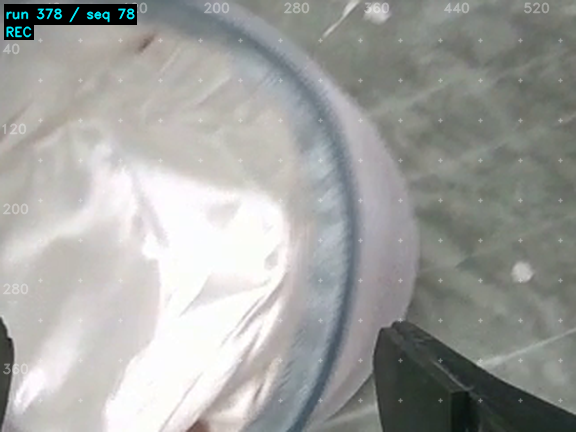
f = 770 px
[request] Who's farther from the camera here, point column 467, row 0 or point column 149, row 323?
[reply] point column 467, row 0
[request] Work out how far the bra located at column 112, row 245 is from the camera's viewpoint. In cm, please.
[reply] 23.6
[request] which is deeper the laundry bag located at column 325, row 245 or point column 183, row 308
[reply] point column 183, row 308
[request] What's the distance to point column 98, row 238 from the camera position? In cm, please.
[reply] 23.8
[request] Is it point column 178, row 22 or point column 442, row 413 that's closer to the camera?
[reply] point column 442, row 413
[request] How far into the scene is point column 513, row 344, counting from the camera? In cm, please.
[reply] 29.5
